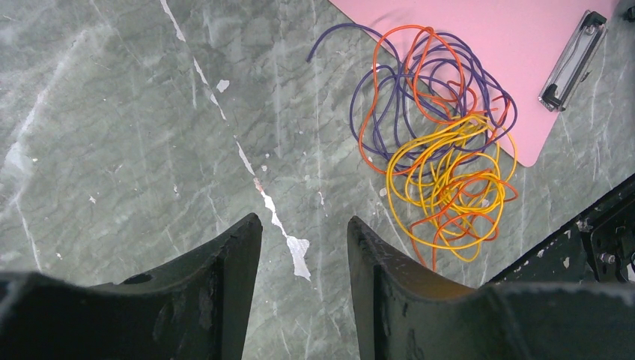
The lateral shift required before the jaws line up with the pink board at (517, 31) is 178 mm right.
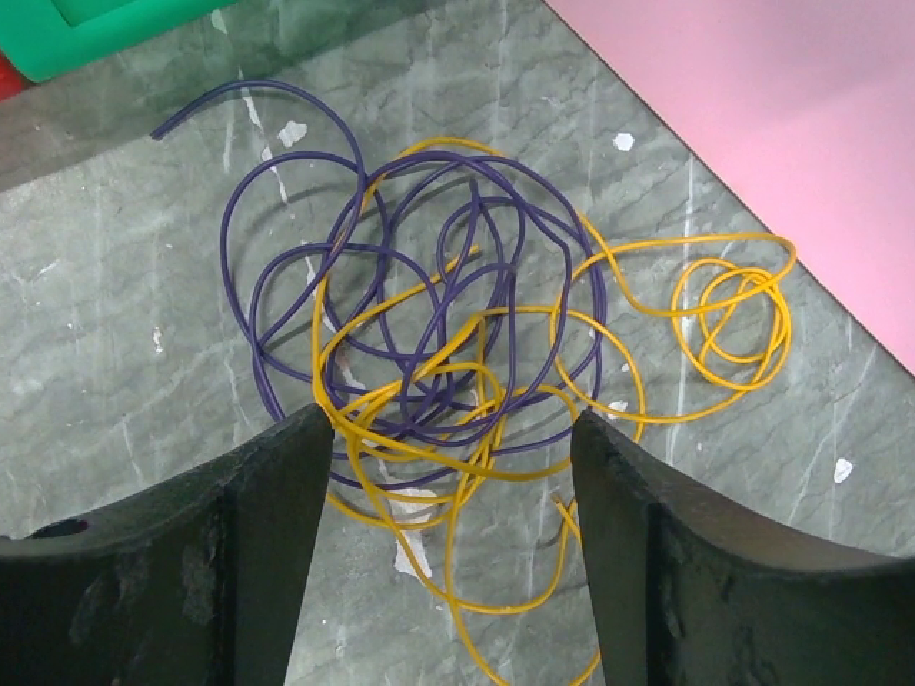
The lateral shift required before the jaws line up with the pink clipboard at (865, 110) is 160 mm right.
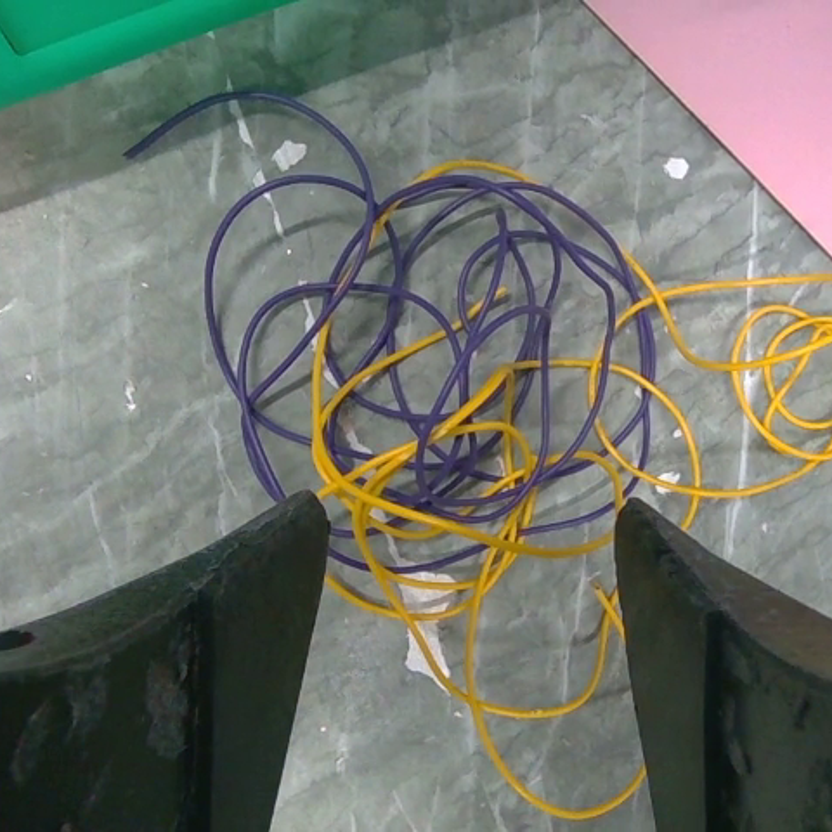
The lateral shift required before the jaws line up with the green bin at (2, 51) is 91 mm left.
